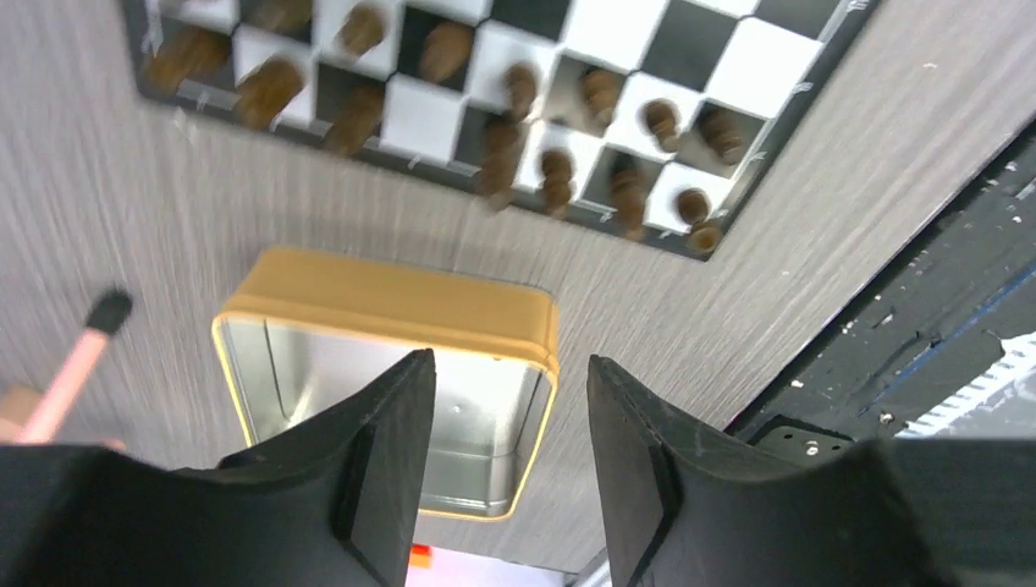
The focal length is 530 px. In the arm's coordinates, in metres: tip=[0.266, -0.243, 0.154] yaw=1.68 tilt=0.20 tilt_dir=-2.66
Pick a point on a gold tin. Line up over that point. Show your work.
Gold tin: pixel (367, 306)
Going straight down, the gripper lands at: (529, 166)
Error right in the picture: about -0.085 m
Error up in the picture: about -0.075 m
Picture right, in the arm's axes = (cos(yaw), sin(yaw)) = (cos(1.68), sin(1.68)) = (-0.109, 0.994)
Picture up, in the arm's axes = (-sin(yaw), cos(yaw)) = (-0.994, -0.109)
Move = error right * picture right + error up * picture up = -0.085 * (-0.109, 0.994) + (-0.075) * (-0.994, -0.109) = (0.084, -0.076) m
New position = tip + move = (0.266, -0.243) + (0.084, -0.076) = (0.350, -0.319) m
Length of the move = sqrt(0.084^2 + (-0.076)^2) = 0.113 m
Lined up already (within 0.02 m)? 0.113 >= 0.02, so no
